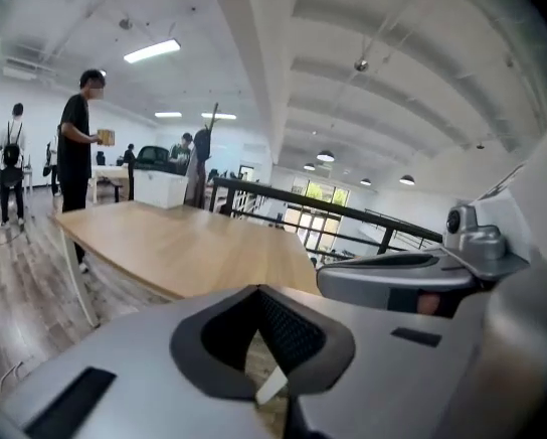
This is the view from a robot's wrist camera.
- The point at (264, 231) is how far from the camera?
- 100.7 centimetres
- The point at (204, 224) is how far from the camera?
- 82.3 centimetres
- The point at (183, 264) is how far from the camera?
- 43.2 centimetres
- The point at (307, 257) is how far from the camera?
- 75.7 centimetres
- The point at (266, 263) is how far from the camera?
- 60.1 centimetres
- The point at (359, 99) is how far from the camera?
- 297.3 centimetres
